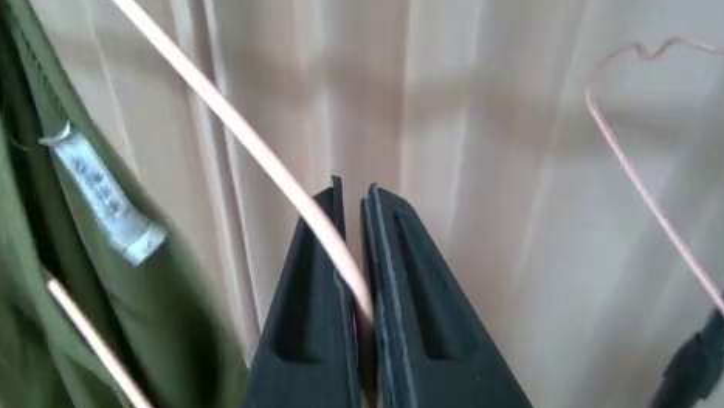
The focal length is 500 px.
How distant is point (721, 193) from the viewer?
57.5cm

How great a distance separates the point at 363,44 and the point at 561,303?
47.5cm

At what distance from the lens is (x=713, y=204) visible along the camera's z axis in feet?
1.92

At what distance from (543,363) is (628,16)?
1.871ft

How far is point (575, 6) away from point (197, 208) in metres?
0.64

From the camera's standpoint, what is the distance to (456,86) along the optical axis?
60.5 centimetres

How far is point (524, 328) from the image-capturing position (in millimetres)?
832

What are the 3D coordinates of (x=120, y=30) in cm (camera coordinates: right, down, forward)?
(-33.1, -23.9, 67.0)

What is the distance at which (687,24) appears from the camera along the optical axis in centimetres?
49.0

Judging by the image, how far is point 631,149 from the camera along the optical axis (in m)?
0.59

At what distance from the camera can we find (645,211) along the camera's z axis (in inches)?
24.69

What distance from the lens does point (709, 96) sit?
1.715 ft

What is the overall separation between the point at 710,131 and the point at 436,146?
0.29 metres

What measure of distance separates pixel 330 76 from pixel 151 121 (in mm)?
303

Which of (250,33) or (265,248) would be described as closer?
(250,33)

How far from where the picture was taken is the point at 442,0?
21.50 inches

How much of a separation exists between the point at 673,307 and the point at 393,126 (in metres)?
0.44

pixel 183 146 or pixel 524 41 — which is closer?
pixel 524 41

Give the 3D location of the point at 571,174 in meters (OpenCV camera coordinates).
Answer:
(0.253, -0.035, 0.635)

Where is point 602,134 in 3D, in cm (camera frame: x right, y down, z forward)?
(26.9, -7.8, 59.1)
